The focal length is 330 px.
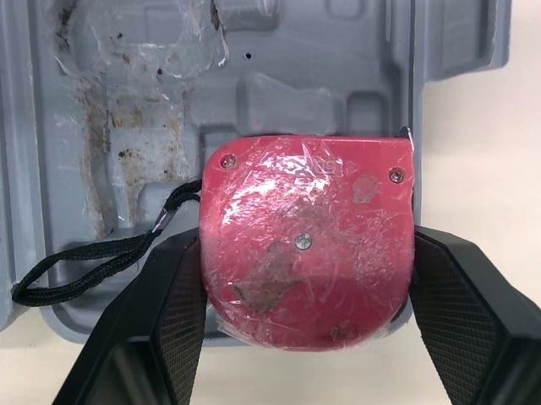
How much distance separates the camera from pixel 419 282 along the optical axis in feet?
0.286

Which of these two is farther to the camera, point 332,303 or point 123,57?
point 123,57

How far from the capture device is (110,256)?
4.15 inches

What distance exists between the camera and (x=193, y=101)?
0.112 metres

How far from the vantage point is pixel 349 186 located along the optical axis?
0.282 ft

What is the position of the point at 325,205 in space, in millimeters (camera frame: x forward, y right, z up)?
(85, 14, -1)

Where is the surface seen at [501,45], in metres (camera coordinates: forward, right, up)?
(0.089, 0.062, 0.043)

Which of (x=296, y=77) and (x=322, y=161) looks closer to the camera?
(x=322, y=161)

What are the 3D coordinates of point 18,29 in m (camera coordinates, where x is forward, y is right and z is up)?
(0.099, -0.077, 0.052)

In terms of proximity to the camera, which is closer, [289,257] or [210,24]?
[289,257]

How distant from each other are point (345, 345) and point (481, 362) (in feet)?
0.098

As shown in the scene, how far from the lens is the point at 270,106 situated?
0.347 feet

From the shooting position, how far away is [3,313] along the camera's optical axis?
103 mm

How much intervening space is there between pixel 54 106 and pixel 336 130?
8.8 centimetres

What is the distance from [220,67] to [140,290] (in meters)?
0.078

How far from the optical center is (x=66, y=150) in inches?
4.06

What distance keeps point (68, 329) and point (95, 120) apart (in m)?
0.072

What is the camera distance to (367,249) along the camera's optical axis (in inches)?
3.28

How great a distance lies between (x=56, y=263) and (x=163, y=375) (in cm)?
6.9

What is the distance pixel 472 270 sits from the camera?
0.068 metres
